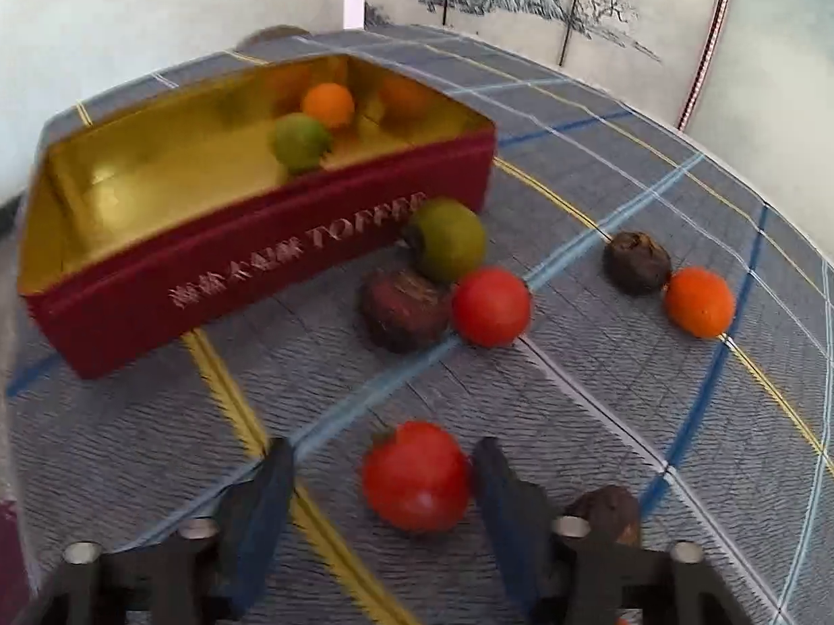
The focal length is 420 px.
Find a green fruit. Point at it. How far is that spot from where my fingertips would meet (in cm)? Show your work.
Where the fingertips would meet: pixel (384, 455), depth ≈ 12.9 cm
Green fruit: pixel (445, 234), depth ≈ 16.5 cm
Ahead = object depth - fingertip depth = 16.5 - 12.9 = 3.6 cm
Right of the fingertips ≈ 2.5 cm
Down from the fingertips ≈ -8.0 cm
Total distance = √(ahead² + right² + down²) = √(3.6² + 2.5² + (-8.0)²) = 9.1 cm
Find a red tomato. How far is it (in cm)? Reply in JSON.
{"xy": [415, 478], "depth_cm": 10.7}
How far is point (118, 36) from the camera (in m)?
0.990
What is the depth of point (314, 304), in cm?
17.4
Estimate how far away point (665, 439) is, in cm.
14.0
